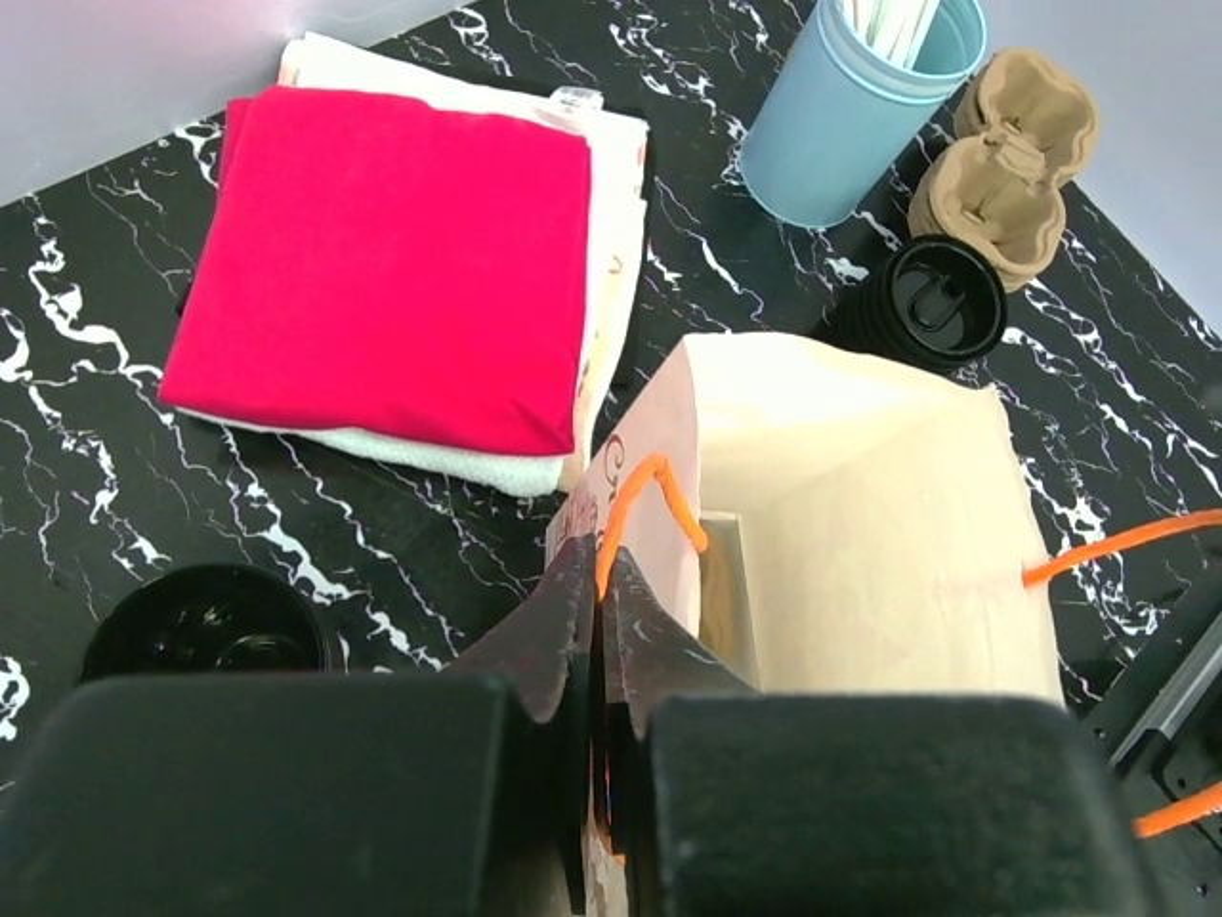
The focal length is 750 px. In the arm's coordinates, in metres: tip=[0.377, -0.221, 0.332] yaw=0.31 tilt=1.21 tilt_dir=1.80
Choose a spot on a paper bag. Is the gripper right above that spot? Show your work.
Paper bag: at (854, 486)
Where the gripper would land: (499, 671)
Gap right in the image: about 0.120 m
Gap up in the image: about 0.058 m
Image right, in the arm's axes = (cos(yaw), sin(yaw)) = (cos(0.31), sin(0.31)) = (0.952, 0.305)
Image up, in the arm's axes = (-sin(yaw), cos(yaw)) = (-0.305, 0.952)
Move = gap right * image right + gap up * image up = 0.120 * (0.952, 0.305) + 0.058 * (-0.305, 0.952) = (0.097, 0.092) m
Goal = tip + move = (0.377, -0.221) + (0.097, 0.092) = (0.474, -0.129) m
Distance to move = sqrt(0.097^2 + 0.092^2) = 0.134 m
Lined up (within 0.02 m)? 0.134 >= 0.02, so no
